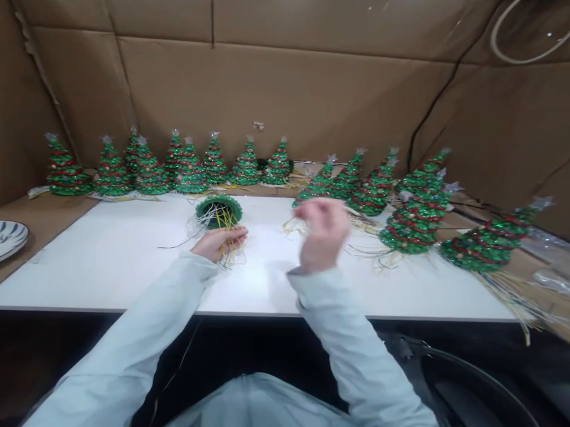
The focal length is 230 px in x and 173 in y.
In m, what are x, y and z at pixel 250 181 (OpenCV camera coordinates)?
(-0.114, -0.139, 0.727)

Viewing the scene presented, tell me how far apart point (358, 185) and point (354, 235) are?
24.9 cm

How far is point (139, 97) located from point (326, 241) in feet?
2.349

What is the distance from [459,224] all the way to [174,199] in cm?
78.2

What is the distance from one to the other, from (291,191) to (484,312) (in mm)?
530

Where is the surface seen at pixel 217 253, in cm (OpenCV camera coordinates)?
(-12.0, 9.5, 38.4)

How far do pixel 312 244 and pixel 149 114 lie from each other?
2.259 ft

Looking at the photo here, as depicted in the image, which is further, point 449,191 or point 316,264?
point 449,191

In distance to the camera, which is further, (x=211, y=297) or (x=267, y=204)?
(x=267, y=204)

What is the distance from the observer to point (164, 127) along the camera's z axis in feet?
2.049

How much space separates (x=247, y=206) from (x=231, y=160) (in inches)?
9.68

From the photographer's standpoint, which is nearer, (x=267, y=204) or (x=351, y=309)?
(x=351, y=309)

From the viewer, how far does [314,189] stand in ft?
1.945

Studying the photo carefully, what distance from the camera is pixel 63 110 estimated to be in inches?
21.41

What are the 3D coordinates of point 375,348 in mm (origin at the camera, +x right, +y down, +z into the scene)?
(92, 188, 252)

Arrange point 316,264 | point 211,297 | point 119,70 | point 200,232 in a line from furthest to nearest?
point 119,70 > point 200,232 > point 211,297 > point 316,264

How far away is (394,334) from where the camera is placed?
46.1 cm

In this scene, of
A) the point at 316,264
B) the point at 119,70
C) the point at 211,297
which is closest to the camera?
the point at 316,264

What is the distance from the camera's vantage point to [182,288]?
298 mm

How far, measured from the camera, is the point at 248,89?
62.4 centimetres

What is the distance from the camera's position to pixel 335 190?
73.1 centimetres

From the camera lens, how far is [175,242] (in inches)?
17.08

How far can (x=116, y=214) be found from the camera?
1.580 ft
